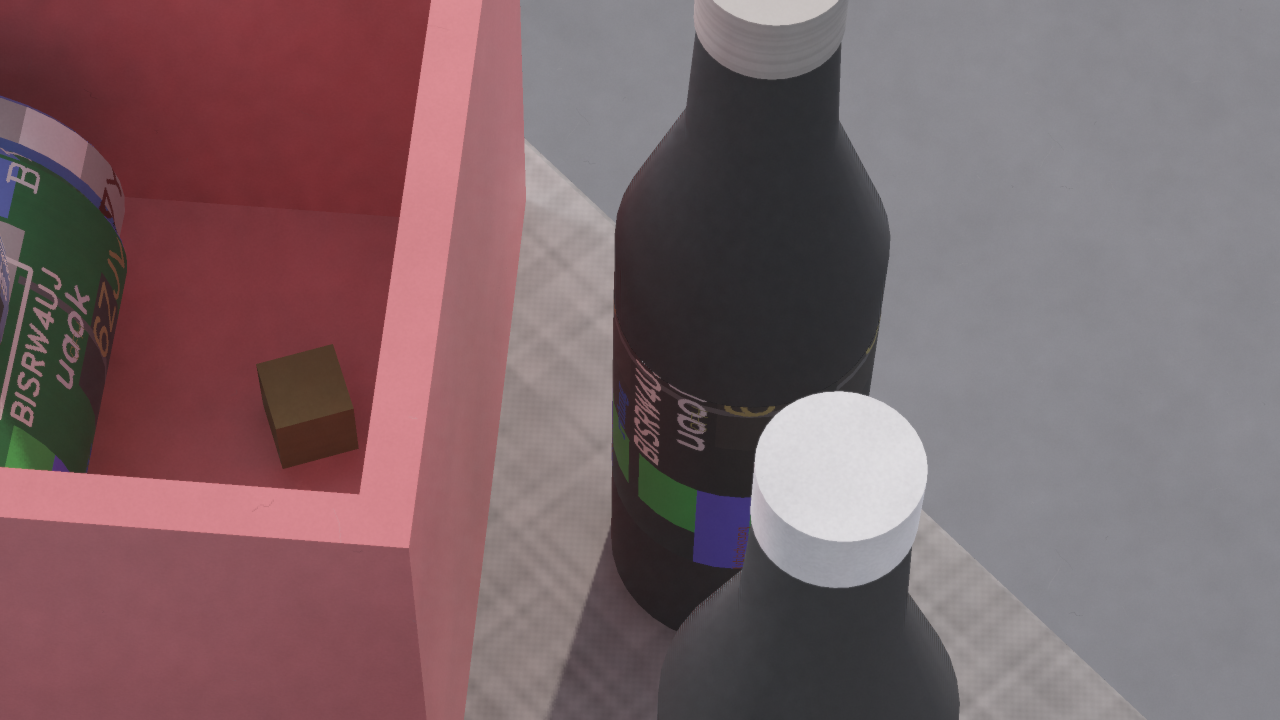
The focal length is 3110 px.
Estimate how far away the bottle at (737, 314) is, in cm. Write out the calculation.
True size ~ 5.9 cm
Opposite edges: (613, 313), (880, 316)
Size in pixels = sqrt((880 - 613)**2 + (316 - 313)**2) = 267 px
Distance = focal length * true size / size in pixels = 3110 * 5.9 / 267 = 68.7 cm
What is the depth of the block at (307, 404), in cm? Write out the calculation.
True size ~ 2.8 cm
Opposite edges: (294, 354), (322, 458)
Size in pixels = sqrt((322 - 294)**2 + (458 - 354)**2) = 108 px
Distance = focal length * true size / size in pixels = 3110 * 2.8 / 108 = 80.6 cm
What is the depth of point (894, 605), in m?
0.564
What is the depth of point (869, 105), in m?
1.917
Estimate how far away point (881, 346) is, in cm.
182.5
